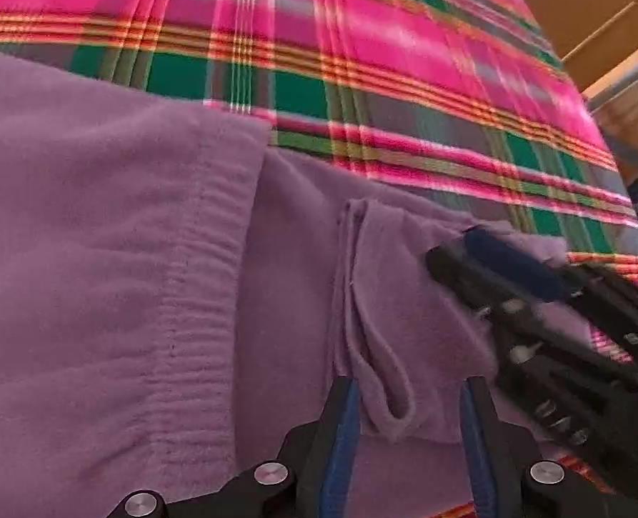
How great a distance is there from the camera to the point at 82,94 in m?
0.15

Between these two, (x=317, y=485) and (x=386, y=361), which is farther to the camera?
(x=386, y=361)

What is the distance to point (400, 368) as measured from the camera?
18.4cm

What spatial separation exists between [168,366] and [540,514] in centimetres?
11.4

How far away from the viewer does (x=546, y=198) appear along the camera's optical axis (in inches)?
12.52

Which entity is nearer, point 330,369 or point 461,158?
point 330,369

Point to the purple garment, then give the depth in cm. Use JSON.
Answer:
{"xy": [60, 284], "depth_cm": 13.2}

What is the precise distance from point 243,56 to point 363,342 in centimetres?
18.6

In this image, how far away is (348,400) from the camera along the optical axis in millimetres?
108

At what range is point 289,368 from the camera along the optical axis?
17.6 cm

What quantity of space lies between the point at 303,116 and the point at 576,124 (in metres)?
0.34

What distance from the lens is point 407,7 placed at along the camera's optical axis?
1.178 ft

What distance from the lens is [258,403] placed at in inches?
6.48

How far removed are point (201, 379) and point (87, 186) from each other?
81mm

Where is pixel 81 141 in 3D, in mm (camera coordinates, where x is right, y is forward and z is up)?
(-94, 147, 44)

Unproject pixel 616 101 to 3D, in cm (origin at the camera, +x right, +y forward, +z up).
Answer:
(89.8, 107.2, 51.1)

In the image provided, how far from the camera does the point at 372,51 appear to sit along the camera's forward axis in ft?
1.00

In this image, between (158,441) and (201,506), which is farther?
(158,441)
